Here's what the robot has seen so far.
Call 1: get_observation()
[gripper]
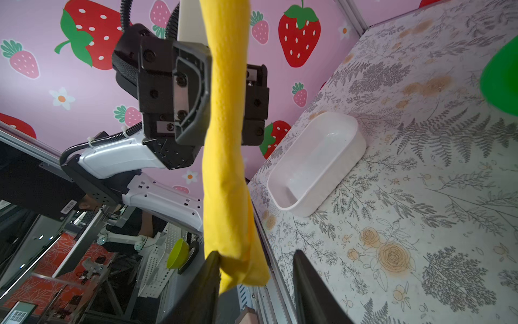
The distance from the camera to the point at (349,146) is 35.0 cm.
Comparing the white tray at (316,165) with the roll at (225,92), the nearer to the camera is the roll.
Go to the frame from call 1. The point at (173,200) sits 41.6 cm from the camera.
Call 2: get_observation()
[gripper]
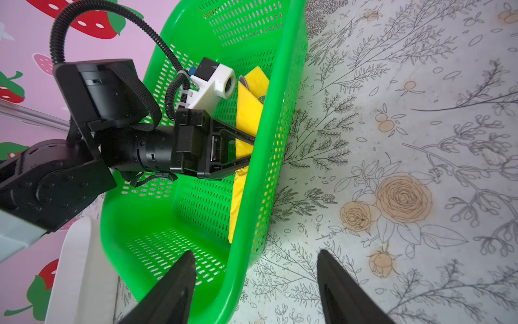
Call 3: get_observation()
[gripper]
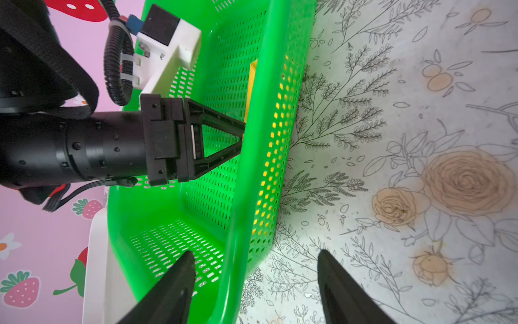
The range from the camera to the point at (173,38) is 16.2 cm.
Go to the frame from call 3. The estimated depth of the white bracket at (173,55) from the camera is 16.4 cm.
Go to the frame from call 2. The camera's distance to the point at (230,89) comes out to 25.2 cm.
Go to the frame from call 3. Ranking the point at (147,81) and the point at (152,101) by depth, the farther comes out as the point at (147,81).
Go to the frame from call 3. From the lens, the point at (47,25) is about 11.8 cm away.
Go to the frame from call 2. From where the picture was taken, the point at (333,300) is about 7.6 cm away.
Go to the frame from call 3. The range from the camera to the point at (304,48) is 17.9 cm.
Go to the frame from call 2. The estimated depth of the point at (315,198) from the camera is 20.0 cm.
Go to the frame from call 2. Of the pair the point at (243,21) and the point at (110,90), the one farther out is the point at (243,21).
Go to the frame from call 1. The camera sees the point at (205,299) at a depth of 7.0 cm.
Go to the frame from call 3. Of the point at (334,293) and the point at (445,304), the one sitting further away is the point at (445,304).
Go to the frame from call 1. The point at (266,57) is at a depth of 66.9 cm.
